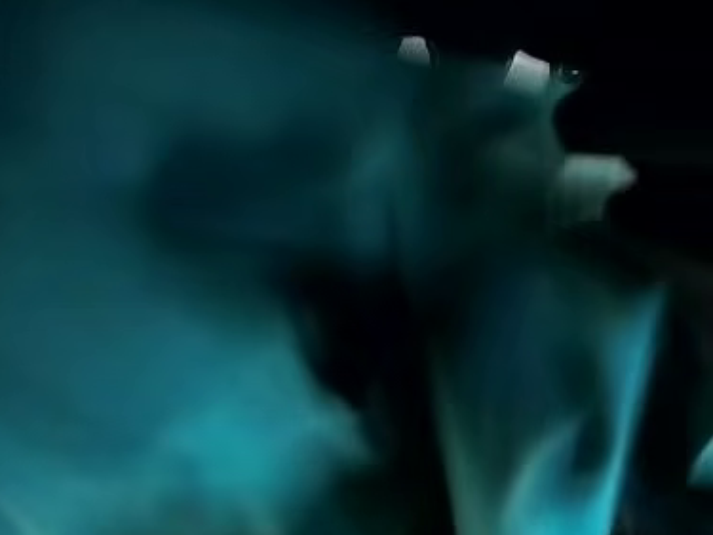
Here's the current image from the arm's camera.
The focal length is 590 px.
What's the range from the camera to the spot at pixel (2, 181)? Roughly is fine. 4 in
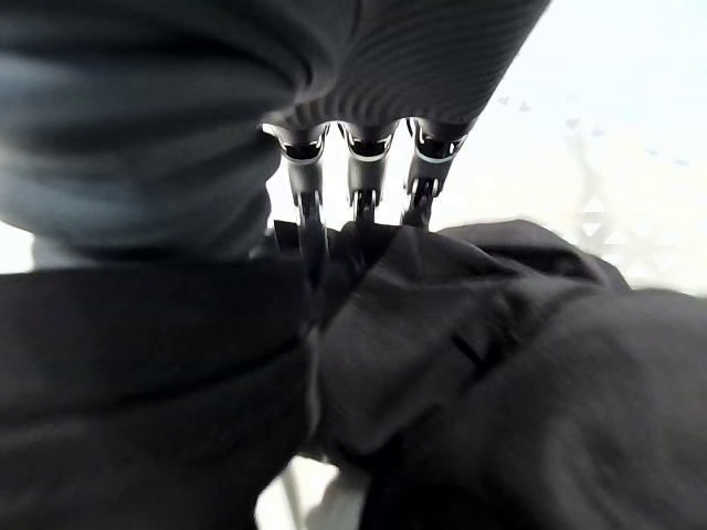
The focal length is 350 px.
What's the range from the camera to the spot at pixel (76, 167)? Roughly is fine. 2 in
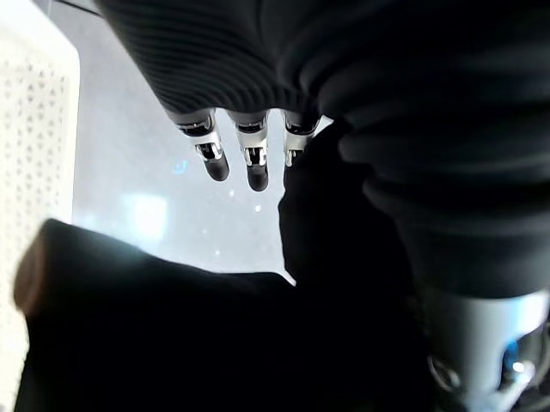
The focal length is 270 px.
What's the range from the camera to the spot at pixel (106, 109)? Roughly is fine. 21 in
